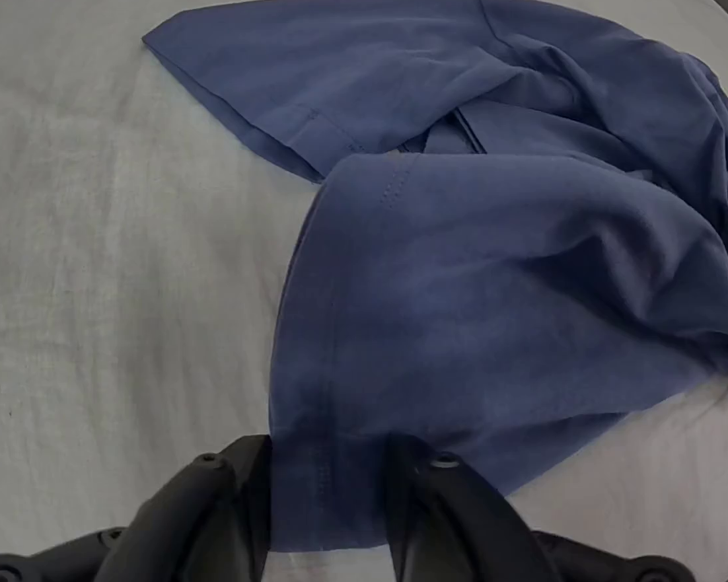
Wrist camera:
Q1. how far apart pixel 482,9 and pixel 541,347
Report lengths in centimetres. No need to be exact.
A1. That's roughly 20 cm.

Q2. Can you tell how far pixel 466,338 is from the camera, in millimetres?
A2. The camera is 118 mm from pixel 466,338.

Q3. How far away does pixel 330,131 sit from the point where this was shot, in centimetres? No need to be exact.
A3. 15 cm or so.

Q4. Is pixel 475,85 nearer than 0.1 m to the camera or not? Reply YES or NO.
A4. NO.

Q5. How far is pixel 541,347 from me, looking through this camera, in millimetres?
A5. About 124 mm from the camera.

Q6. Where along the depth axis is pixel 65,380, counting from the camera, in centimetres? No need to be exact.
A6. The camera is 11 cm from pixel 65,380.

